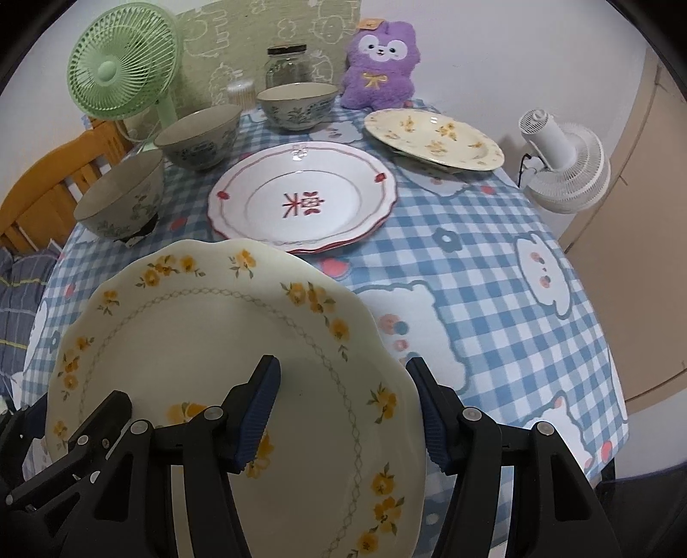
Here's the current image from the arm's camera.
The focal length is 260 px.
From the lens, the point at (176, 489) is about 9.1 cm away.
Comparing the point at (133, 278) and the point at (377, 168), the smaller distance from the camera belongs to the point at (133, 278).
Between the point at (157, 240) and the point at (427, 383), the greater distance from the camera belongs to the point at (157, 240).
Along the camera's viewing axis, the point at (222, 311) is 13.6 cm out.
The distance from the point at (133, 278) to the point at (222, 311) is 6.4 cm.
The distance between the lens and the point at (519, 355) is 17.5 cm.
